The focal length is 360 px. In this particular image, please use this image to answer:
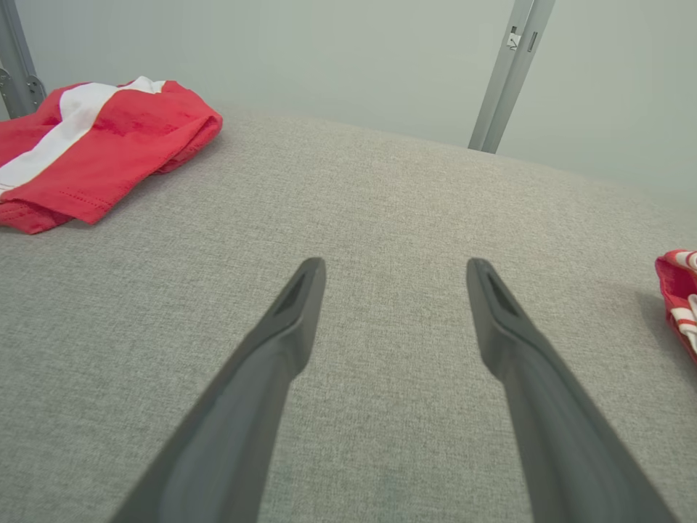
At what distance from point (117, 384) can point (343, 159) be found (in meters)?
0.27

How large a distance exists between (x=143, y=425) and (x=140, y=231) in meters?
0.13

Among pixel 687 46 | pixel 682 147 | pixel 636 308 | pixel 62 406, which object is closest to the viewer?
pixel 62 406

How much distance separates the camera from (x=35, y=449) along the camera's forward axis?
16.1cm

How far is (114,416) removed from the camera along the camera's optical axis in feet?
0.56

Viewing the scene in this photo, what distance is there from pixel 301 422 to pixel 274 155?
10.12 inches

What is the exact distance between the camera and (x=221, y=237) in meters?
0.25

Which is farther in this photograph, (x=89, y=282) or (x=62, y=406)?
(x=89, y=282)

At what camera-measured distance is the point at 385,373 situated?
19.3 cm

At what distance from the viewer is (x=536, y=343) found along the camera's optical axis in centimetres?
7.1

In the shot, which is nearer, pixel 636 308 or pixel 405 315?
pixel 405 315

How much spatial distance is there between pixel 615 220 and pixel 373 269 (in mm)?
278

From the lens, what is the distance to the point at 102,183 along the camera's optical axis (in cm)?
25.7

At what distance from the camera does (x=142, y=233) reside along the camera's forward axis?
250 millimetres

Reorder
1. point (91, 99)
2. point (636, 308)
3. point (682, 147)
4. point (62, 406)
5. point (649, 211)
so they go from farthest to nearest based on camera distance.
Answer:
point (682, 147), point (649, 211), point (91, 99), point (636, 308), point (62, 406)

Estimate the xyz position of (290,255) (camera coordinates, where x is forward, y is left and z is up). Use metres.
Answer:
(0.247, 0.039, 0.005)

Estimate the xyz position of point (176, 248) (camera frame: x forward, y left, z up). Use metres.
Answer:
(0.243, 0.112, 0.009)

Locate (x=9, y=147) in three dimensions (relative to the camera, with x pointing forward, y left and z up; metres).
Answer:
(0.281, 0.259, 0.087)

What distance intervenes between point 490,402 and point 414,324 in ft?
0.20

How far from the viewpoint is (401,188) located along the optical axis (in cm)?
32.8

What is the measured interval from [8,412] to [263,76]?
2.405 feet

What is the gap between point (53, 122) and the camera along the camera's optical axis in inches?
11.76

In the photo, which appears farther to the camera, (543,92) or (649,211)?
(543,92)
